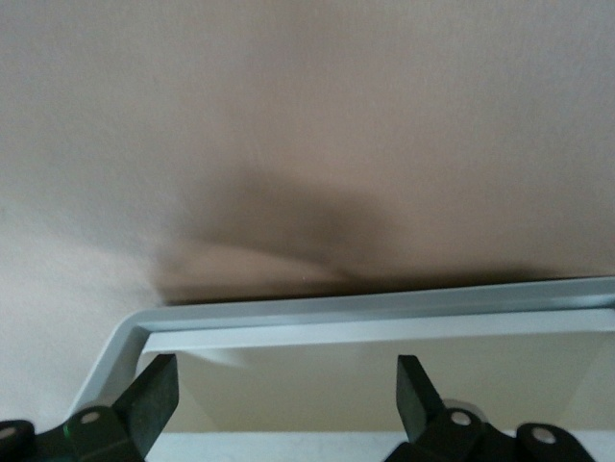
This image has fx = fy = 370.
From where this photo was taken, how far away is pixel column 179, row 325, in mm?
217mm
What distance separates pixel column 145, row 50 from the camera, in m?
0.135m
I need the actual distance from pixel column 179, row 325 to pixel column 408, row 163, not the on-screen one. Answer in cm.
15.7cm
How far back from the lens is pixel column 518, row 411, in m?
0.225m
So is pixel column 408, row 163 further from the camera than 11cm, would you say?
Yes
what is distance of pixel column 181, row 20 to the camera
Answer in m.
0.128m
